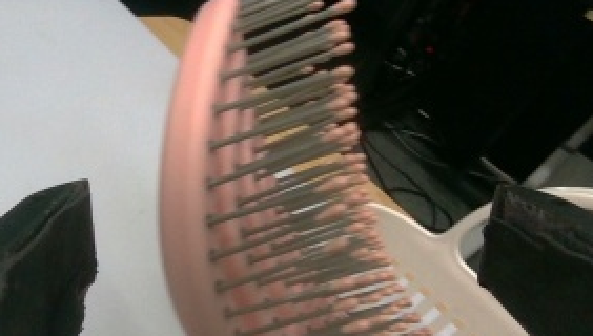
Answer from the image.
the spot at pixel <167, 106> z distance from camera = 35.1 centimeters
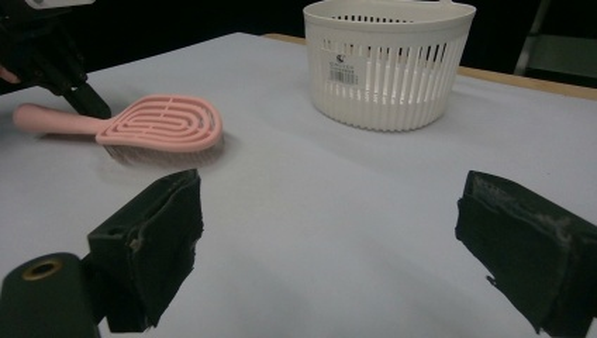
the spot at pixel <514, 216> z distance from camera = 7.1 centimeters
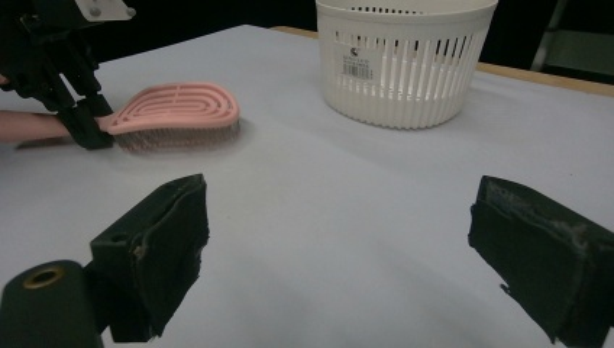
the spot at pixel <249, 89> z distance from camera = 39.4 centimeters
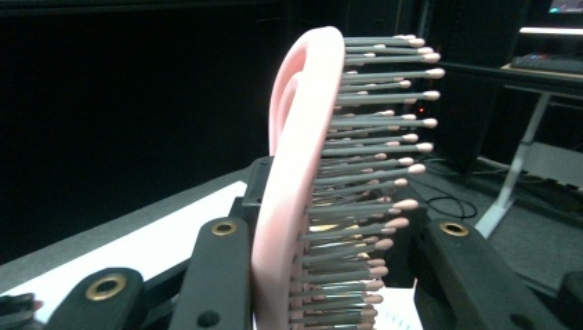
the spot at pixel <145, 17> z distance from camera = 101.5 centimeters
